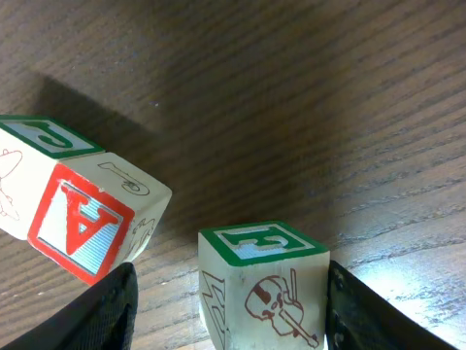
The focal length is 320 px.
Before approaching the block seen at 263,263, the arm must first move 11 mm right and 16 mm up.
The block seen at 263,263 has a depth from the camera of 82 mm.
